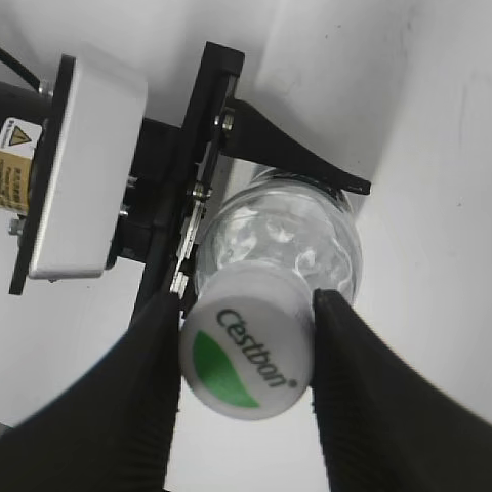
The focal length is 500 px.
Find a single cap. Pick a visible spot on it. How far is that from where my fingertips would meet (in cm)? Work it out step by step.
Where the fingertips would meet: at (248, 332), depth: about 12.1 cm
Single cap: at (246, 352), depth: about 11.5 cm
Forward = object depth - fingertip depth = 11.5 - 12.1 = -0.6 cm
Right of the fingertips: about 0.0 cm
Down from the fingertips: about 0.3 cm
Total distance = sqrt(forward^2 + right^2 + down^2) = sqrt((-0.6)^2 + 0.0^2 + 0.3^2) = 0.7 cm
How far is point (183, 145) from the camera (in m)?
0.224
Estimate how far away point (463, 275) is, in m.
0.277
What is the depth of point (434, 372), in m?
0.295
